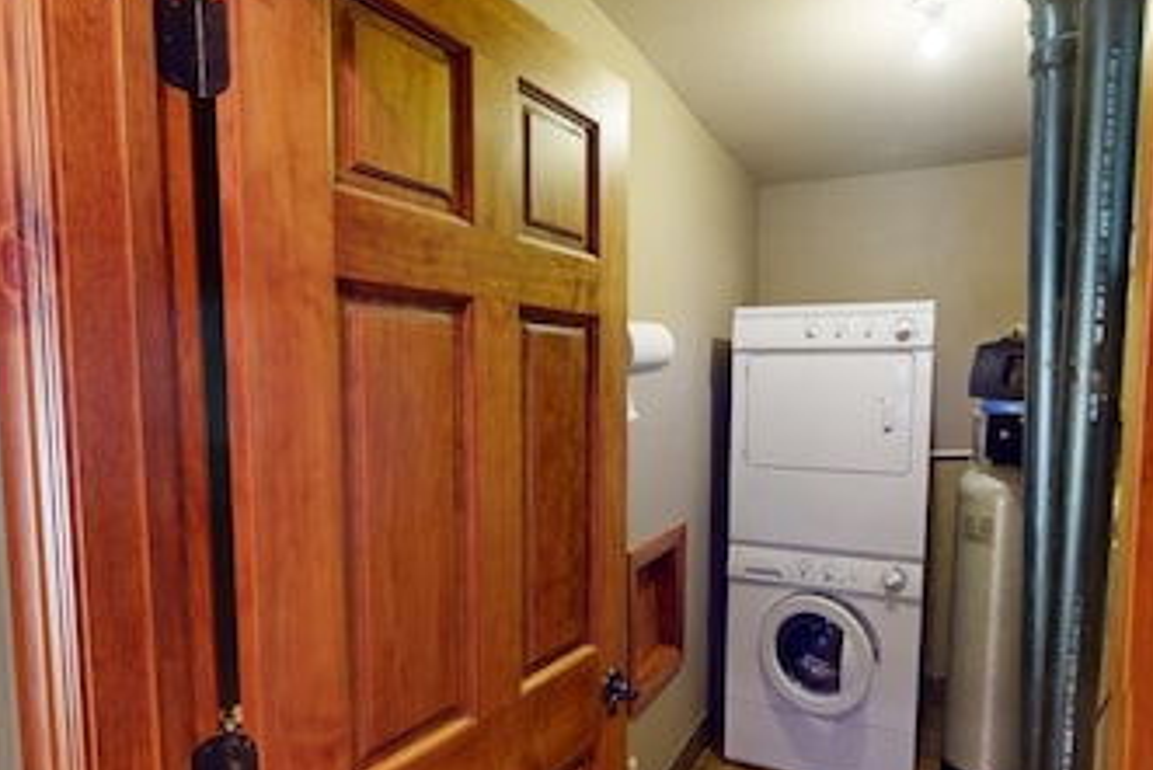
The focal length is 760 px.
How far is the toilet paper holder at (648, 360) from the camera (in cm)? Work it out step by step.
Opposite edges: (637, 319), (637, 420)
Real size ≈ 28.9 cm
Size in the image = 420 - 319 = 101 px
Distance from the camera = focal length · real size / size in the image = 760 · 28.9 / 101 = 217.5 cm
